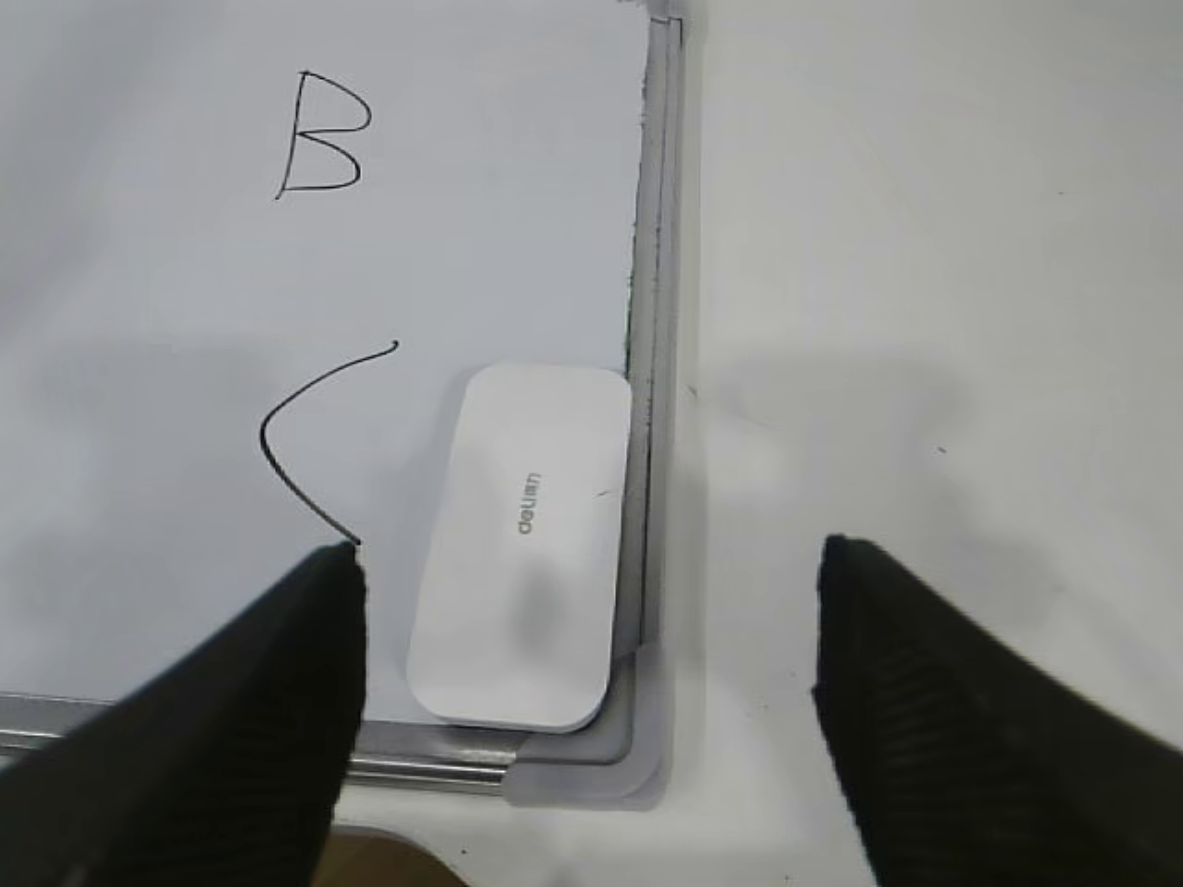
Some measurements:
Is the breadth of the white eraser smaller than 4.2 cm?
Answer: No.
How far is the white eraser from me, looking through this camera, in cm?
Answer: Close to 28.4 cm.
